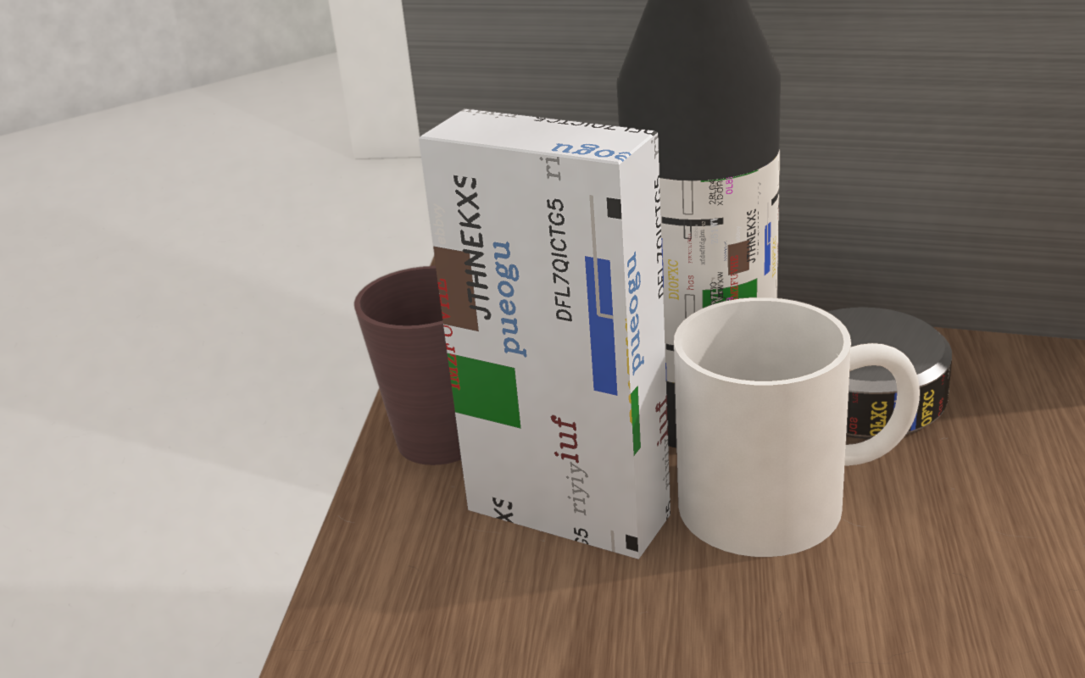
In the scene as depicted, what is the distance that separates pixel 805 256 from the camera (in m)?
0.735

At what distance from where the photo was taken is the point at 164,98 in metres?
3.642

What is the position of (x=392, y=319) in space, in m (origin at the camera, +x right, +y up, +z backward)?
(-0.079, 0.010, -0.656)

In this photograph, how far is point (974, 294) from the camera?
2.344 ft

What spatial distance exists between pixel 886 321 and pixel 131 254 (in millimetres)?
2305

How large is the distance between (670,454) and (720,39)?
0.700ft

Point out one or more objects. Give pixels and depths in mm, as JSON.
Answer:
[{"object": "mug", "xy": [772, 431], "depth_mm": 533}, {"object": "cup", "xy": [411, 362], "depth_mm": 610}]

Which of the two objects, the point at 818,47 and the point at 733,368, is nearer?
the point at 733,368

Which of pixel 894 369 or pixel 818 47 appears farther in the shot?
pixel 818 47

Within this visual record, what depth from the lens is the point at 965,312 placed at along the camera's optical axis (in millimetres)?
721

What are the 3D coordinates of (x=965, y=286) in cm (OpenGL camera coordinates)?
(24.2, 3.0, -71.4)

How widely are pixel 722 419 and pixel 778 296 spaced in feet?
0.768

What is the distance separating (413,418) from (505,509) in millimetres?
72

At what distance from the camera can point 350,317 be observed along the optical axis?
7.795 ft

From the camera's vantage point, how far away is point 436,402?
62.6 cm

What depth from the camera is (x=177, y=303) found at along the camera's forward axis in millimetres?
2482

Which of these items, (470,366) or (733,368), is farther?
(733,368)

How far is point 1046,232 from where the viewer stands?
684 millimetres
